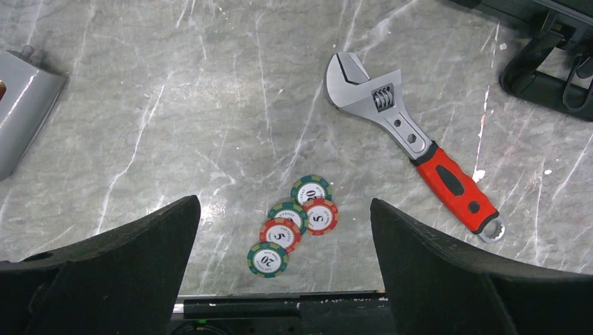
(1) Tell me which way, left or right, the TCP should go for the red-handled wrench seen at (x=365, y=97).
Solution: right
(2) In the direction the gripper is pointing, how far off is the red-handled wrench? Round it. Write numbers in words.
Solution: fourteen centimetres
